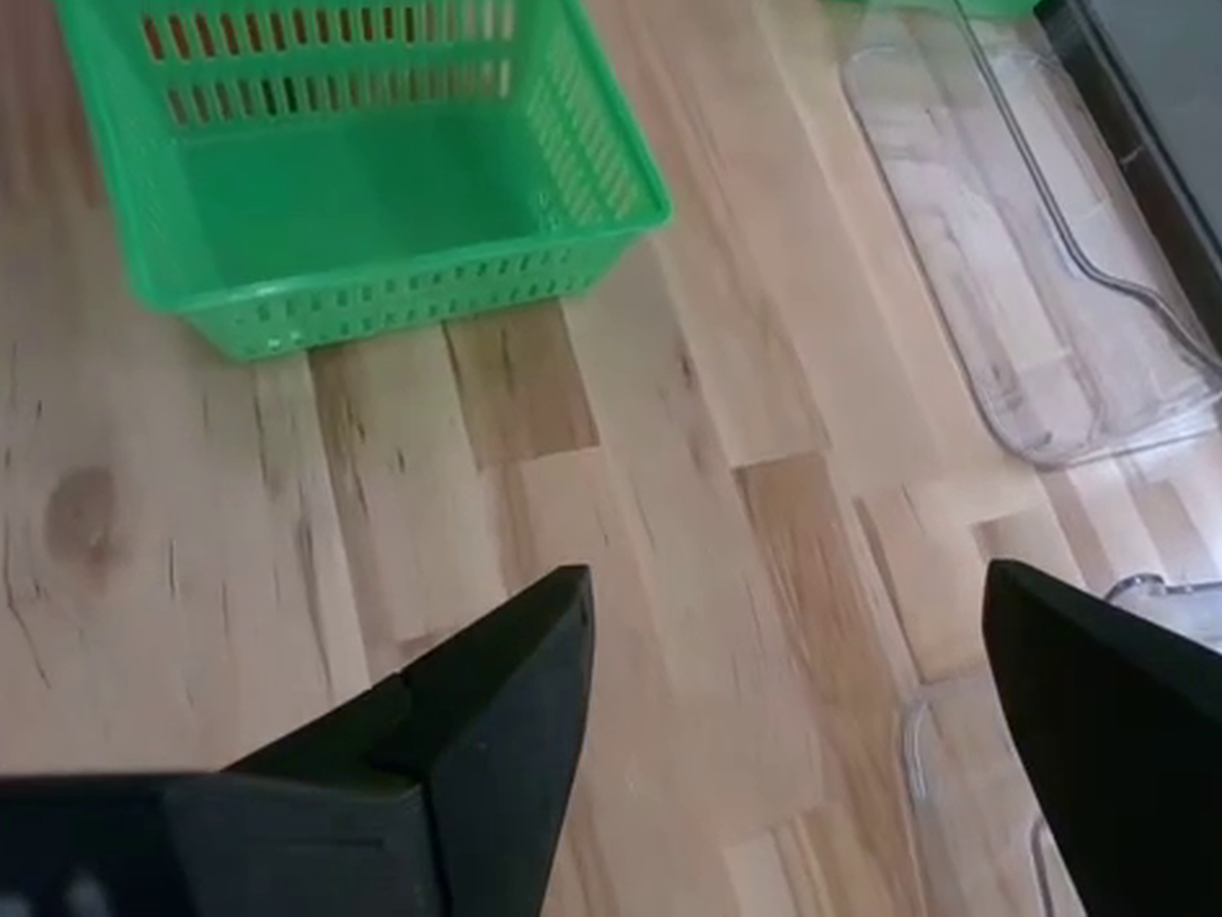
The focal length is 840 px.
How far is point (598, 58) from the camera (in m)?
0.281
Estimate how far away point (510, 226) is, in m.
0.318
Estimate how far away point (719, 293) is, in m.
0.337
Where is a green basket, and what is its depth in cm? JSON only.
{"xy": [378, 164], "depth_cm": 30.9}
